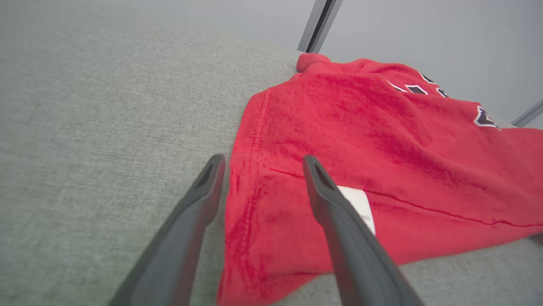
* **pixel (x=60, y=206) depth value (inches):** 3.7
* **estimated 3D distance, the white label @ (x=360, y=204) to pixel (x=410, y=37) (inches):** 28.3
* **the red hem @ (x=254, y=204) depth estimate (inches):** 4.8
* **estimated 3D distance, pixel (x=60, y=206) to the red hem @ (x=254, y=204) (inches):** 3.7
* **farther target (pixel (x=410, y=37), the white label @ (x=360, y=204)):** pixel (x=410, y=37)
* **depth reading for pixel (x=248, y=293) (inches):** 3.7
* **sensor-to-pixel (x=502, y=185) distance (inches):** 6.4
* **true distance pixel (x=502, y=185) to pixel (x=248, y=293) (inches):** 8.5
